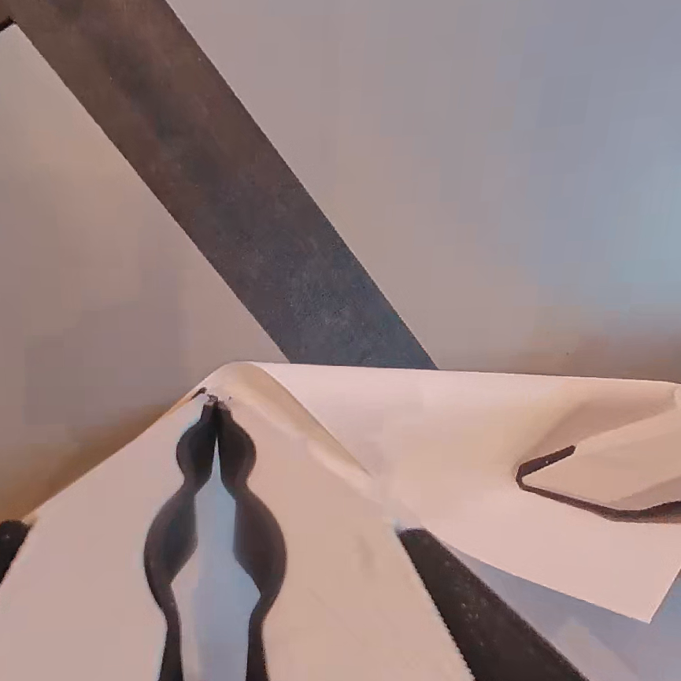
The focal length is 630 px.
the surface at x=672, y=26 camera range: 23 centimeters
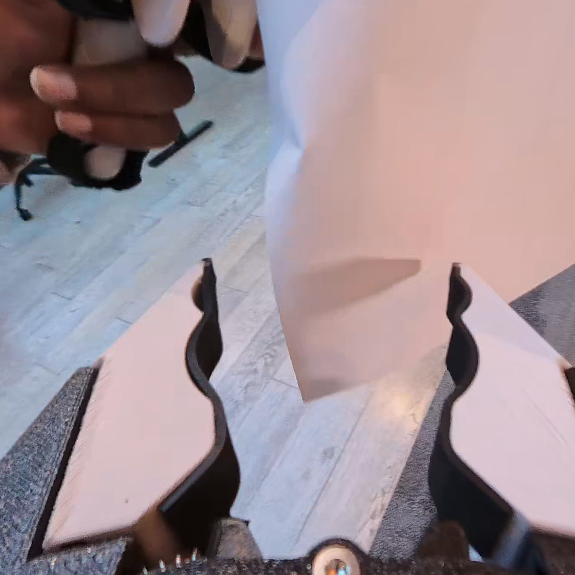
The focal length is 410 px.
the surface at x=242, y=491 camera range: 112 centimeters
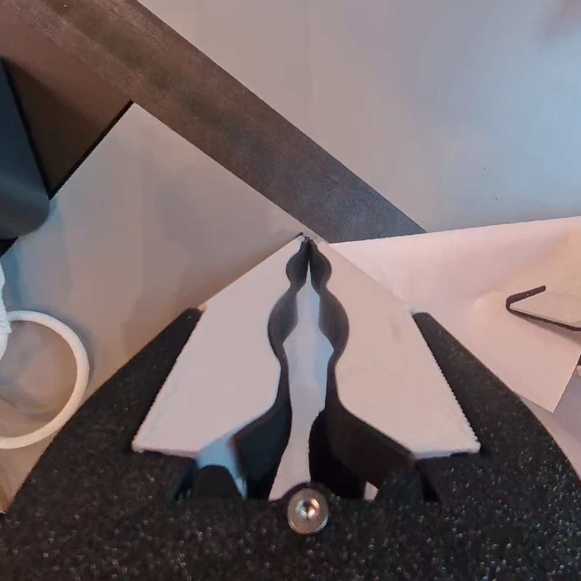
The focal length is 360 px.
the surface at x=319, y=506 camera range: 5 centimeters
